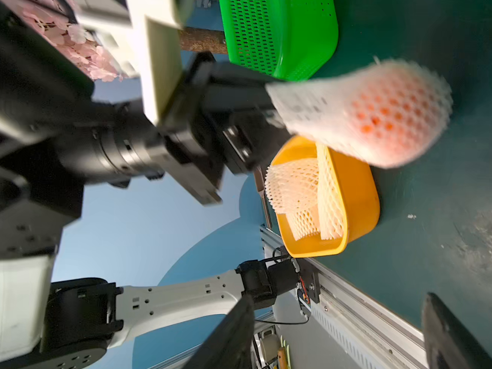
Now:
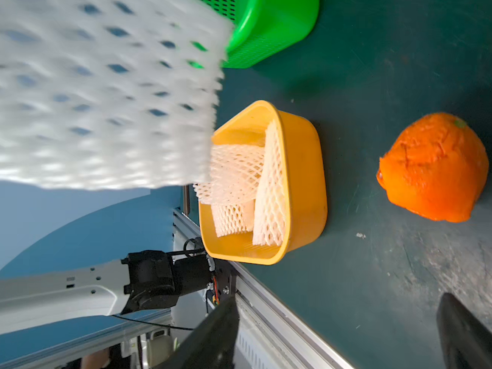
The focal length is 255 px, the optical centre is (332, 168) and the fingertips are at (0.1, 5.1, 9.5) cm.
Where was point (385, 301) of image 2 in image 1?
[444, 271]
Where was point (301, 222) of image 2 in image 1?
[356, 212]
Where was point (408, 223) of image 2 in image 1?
[450, 197]
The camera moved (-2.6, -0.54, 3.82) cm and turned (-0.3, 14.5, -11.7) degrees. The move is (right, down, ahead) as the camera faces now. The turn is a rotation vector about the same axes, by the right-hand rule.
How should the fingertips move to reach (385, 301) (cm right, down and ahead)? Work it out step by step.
Same point in image 1: (444, 271)
Lens distortion: small
Corrected for the turn = (444, 271) rotated by (0.3, -14.5, 11.7) degrees = (353, 276)
Disparity in x = 353 - 385 = -32 px
Pixels from centre = 353 - 332 = 21 px
Depth = (focal length × move right - pixels from centre × move ahead) / disparity = (255 × (-2.6) - 21 × 3.82) / (-32) = (-663 - 80.22) / (-32) = -743.22 / (-32) = 23.2 cm
Right of the camera ≈ 4.9 cm
Down from the camera ≈ 11.3 cm
Offset = (right, down, depth) - fingertips = (4.9, 11.3, 23.2) - (0.1, 5.1, 9.5) = (4.8, 6.2, 13.7) cm
Would the fingertips close on that exact spot? no
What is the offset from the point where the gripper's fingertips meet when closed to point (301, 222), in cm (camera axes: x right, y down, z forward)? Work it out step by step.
Same point in image 1: (356, 212)
Lens distortion: small
Corrected for the turn = (356, 212) rotated by (0.3, -14.5, 11.7) degrees = (282, 209)
Disparity in x = 282 - 301 = -19 px
Pixels from centre = 282 - 332 = -50 px
Depth = (focal length × move right - pixels from centre × move ahead) / disparity = (255 × (-2.6) - (-50) × 3.82) / (-19) = (-663 - (-191)) / (-19) = -472 / (-19) = 24.8 cm
Right of the camera ≈ -3.0 cm
Down from the camera ≈ 4.9 cm
Offset = (right, down, depth) - fingertips = (-3.0, 4.9, 24.8) - (0.1, 5.1, 9.5) = (-3.1, -0.2, 15.3) cm
Would the fingertips close on that exact spot? no
